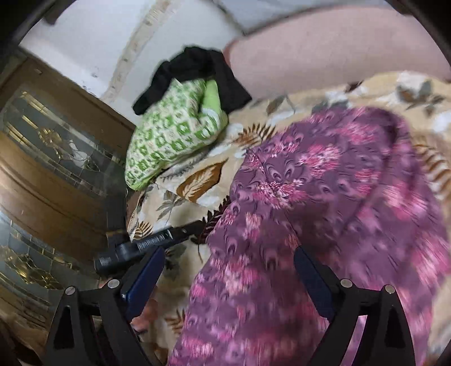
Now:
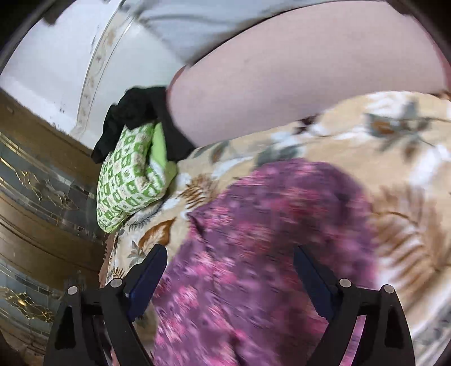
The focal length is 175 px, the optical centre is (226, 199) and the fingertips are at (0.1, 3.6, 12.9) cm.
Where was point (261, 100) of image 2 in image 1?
[318, 64]
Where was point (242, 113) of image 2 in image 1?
[300, 74]
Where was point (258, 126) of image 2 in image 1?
[314, 84]
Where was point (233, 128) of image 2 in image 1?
[291, 85]
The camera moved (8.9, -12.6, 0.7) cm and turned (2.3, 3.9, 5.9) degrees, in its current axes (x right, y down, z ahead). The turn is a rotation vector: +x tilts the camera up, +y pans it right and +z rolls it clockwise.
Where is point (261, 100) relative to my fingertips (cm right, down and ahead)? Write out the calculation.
Match in image 1: (318, 64)
Lens distortion: too large to triangulate
Depth ≈ 26.6 cm
Right of the camera ≈ 6.1 cm
Down from the camera ≈ -17.4 cm
From the fingertips = (right, down, depth) - fingertips = (6.1, -17.4, 26.6) - (0.1, 3.6, 12.9) = (6.0, -21.0, 13.7) cm
Would the fingertips close on that exact spot? no
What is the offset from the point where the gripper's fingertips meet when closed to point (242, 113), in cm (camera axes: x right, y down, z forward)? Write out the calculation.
Match in image 1: (300, 74)
Lens distortion: too large to triangulate
Depth ≈ 29.8 cm
Right of the camera ≈ 2.9 cm
Down from the camera ≈ -16.2 cm
From the fingertips = (right, down, depth) - fingertips = (2.9, -16.2, 29.8) - (0.1, 3.6, 12.9) = (2.8, -19.8, 16.9) cm
Would the fingertips close on that exact spot? no
